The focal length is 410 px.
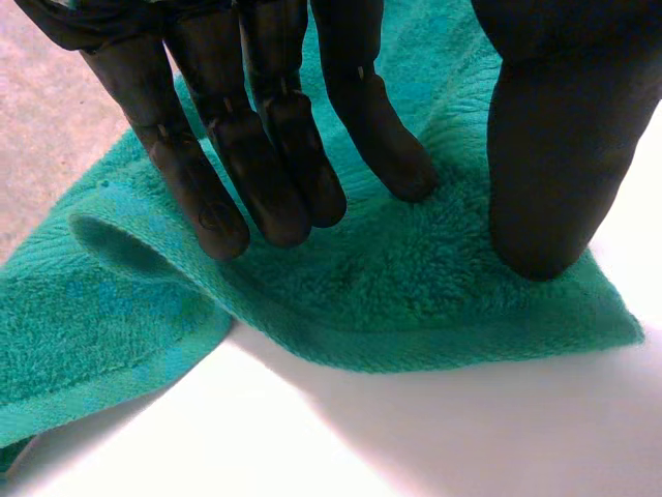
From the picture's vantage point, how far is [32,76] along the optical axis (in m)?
0.514

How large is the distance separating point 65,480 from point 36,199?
1.665 feet

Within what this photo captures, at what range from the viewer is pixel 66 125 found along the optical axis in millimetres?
546

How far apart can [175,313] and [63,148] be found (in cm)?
50.1

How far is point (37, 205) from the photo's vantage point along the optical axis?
547mm

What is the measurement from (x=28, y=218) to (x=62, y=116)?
0.479 ft

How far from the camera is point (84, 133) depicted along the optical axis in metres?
0.559

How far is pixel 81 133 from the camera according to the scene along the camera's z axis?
55.8 centimetres

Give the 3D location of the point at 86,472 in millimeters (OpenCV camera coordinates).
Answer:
(-99, 89, 162)

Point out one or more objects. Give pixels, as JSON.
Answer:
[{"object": "towel", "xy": [414, 300]}]

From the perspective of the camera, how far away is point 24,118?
51.8 centimetres

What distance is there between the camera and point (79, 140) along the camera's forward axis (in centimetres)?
55.8

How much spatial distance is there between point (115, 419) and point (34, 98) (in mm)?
526

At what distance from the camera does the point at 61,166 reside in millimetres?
553

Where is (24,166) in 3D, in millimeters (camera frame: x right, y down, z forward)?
(-404, -113, 529)
